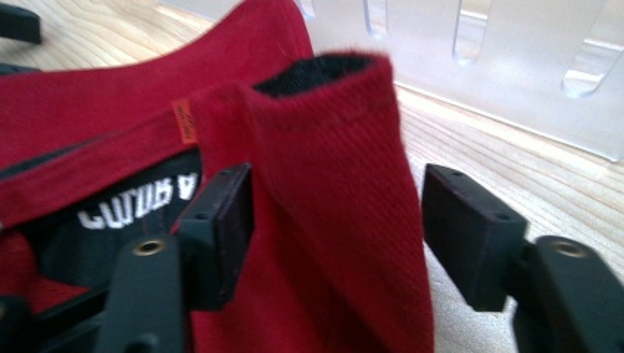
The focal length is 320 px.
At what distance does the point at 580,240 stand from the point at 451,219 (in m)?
0.071

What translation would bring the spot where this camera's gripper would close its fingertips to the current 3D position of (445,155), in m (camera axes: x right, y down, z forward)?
(0.050, -0.016, 0.029)

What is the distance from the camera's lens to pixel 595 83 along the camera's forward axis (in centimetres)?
10.7

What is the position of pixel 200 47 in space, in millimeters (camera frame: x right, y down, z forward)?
(-64, -75, 185)

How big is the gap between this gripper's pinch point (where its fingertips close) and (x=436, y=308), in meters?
0.055

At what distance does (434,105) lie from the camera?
0.154 meters

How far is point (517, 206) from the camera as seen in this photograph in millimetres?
125

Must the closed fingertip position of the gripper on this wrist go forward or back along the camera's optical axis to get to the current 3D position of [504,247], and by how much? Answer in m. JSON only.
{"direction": "back", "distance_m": 0.043}

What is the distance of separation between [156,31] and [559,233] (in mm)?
259

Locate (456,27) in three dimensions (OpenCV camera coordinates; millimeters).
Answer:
(55, -56, 120)

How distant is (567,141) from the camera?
0.133 metres

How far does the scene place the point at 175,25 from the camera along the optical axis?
0.223 meters

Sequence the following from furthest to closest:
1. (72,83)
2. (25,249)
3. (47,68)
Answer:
1. (47,68)
2. (72,83)
3. (25,249)

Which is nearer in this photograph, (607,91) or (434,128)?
(607,91)

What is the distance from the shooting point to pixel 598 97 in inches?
4.36

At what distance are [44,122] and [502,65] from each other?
8.51 inches

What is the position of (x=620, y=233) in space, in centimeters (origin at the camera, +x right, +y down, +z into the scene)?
(11.1, 2.1, 11.5)

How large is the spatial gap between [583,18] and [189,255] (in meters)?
0.127

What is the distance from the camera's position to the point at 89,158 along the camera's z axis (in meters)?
0.138

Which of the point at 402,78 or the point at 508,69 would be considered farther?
the point at 402,78

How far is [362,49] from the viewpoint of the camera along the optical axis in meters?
0.158

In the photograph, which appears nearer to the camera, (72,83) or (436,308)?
(436,308)

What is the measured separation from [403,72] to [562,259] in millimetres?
115

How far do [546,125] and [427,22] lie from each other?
0.216 feet

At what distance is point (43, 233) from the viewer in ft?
0.445

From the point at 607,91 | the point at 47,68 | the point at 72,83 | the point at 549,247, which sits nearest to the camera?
the point at 549,247

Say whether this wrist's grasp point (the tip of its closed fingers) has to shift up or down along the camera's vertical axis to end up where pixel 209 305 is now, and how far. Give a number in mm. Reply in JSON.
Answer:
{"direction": "down", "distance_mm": 21}
